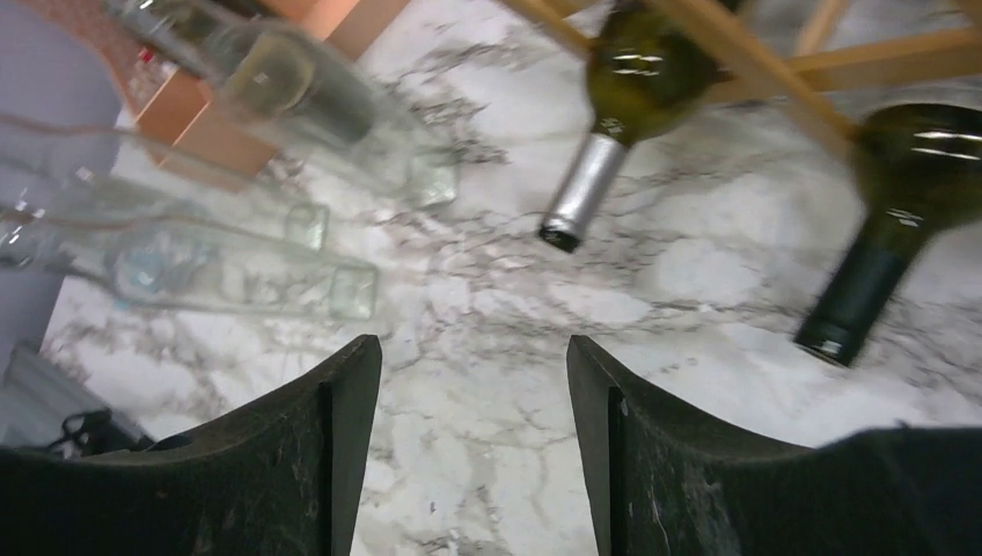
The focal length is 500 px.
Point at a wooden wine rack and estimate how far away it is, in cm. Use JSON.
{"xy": [939, 55], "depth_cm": 19.2}
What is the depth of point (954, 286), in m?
0.290
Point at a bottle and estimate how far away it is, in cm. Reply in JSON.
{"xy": [915, 159], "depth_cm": 22.4}
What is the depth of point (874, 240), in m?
0.234
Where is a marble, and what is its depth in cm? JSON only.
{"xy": [690, 283], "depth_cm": 34.6}
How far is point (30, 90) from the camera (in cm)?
58.6
